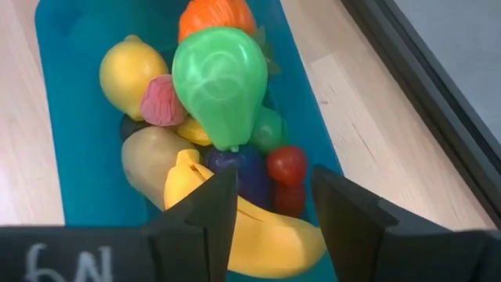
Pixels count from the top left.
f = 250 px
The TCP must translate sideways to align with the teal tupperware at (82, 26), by 0.11 m left.
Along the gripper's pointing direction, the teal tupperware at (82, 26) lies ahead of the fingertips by 0.07 m.
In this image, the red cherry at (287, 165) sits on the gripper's right.
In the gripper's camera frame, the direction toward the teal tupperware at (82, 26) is up.
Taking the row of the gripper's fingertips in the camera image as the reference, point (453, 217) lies below it.
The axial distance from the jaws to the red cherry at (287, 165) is 0.04 m.
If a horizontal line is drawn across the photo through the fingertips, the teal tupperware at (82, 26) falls above it.
